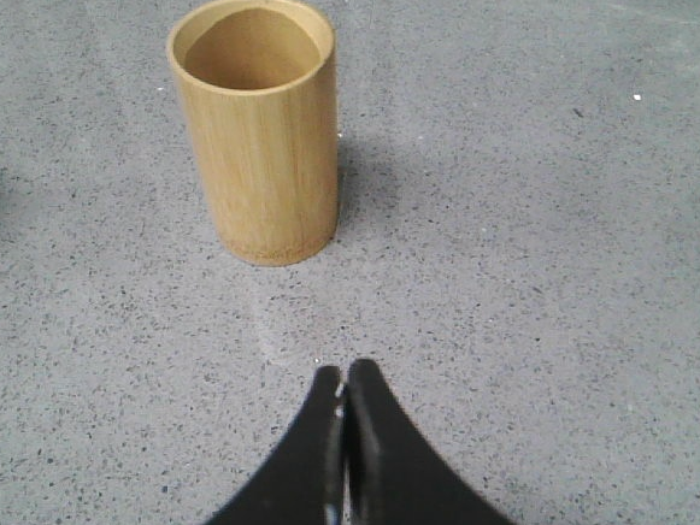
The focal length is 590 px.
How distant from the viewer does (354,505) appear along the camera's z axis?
0.10 metres

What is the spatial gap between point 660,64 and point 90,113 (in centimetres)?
45.4

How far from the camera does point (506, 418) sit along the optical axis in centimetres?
30.7

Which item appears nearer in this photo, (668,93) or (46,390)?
(46,390)

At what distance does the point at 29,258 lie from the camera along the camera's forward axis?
0.36 m

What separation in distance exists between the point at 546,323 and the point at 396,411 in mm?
268

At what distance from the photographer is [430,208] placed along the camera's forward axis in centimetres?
39.2

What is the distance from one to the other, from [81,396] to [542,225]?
28.9cm

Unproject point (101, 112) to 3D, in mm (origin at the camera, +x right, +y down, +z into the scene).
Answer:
(-186, -112, 442)

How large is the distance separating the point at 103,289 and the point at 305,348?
126mm

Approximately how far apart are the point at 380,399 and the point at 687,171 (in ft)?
1.31

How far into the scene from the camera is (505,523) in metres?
0.07

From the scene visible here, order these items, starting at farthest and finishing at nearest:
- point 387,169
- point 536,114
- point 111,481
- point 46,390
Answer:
point 536,114
point 387,169
point 46,390
point 111,481

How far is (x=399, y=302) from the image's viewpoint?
347 millimetres

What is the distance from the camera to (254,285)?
352 millimetres

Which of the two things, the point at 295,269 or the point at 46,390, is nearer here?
the point at 46,390

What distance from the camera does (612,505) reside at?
0.28 metres

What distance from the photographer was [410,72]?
47.9 centimetres

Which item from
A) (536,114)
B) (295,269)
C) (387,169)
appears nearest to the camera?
(295,269)

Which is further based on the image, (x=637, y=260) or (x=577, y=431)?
(x=637, y=260)

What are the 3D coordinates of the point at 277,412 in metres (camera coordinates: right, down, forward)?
(-0.037, 0.077, 0.306)

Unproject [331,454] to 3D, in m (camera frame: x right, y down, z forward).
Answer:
(-0.003, 0.027, 0.083)

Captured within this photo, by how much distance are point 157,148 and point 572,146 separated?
0.978 feet
